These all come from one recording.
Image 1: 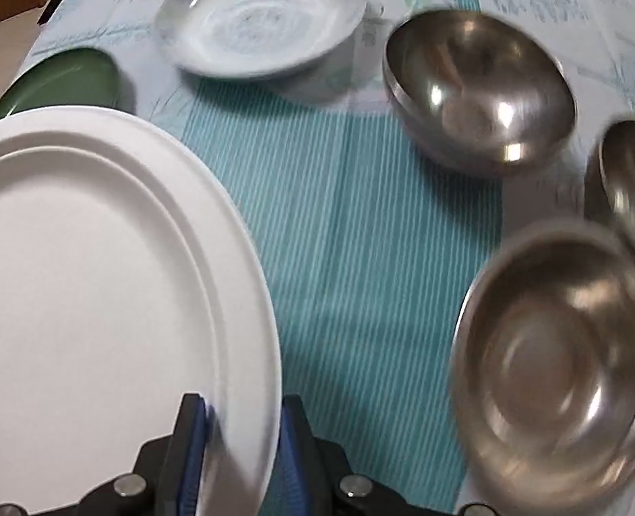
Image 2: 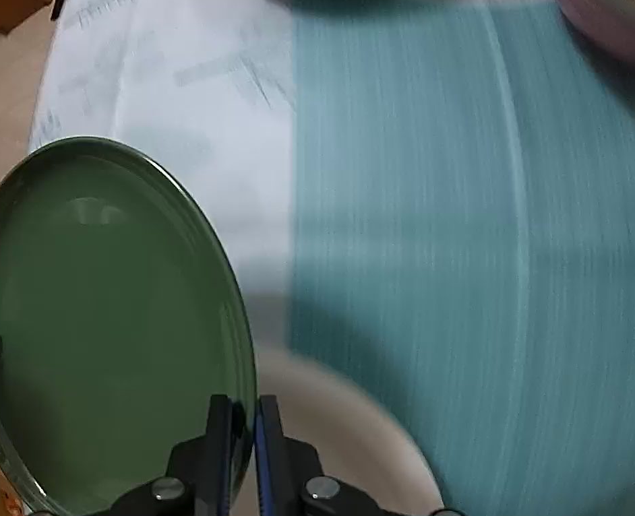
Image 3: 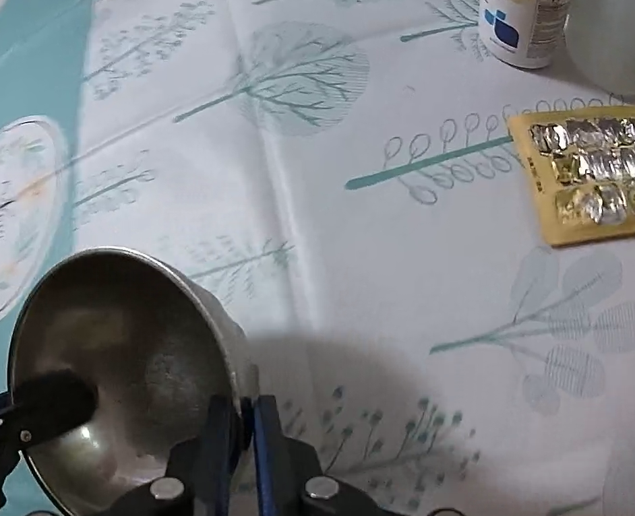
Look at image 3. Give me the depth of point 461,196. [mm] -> 194
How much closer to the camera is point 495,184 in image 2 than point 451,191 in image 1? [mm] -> 73
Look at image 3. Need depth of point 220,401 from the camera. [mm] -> 108
